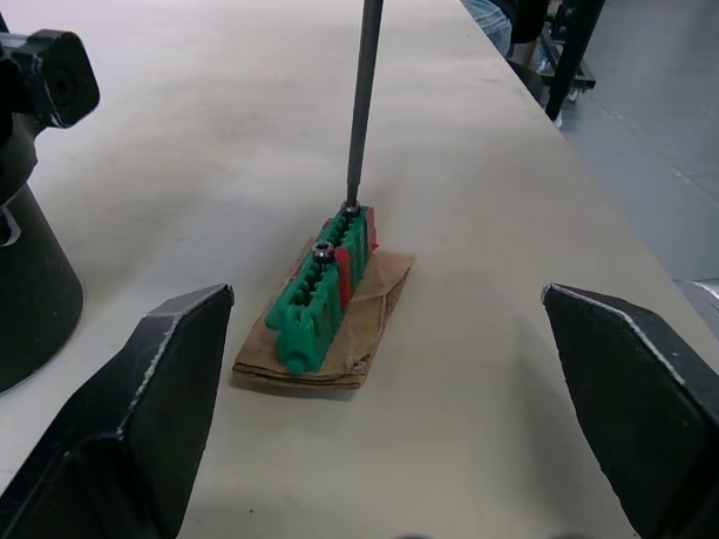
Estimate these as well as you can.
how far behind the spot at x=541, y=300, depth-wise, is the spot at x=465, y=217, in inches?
0.9 inches.
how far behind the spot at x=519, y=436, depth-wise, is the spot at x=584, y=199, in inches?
2.5 inches.
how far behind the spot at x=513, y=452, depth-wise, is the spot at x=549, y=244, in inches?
1.8 inches.
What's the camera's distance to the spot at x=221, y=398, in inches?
3.8 inches.
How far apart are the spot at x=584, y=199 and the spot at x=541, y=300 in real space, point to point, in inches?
2.2 inches.
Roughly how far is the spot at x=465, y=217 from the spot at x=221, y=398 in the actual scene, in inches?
3.6 inches.
